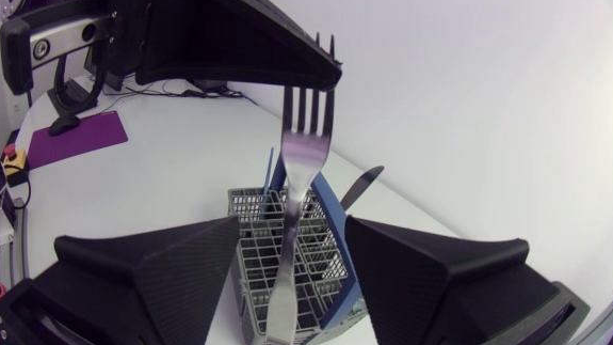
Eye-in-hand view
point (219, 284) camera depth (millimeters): 90
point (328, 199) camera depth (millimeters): 223
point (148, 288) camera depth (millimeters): 44
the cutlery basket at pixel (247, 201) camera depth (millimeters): 344
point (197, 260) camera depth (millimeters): 71
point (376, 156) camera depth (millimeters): 718
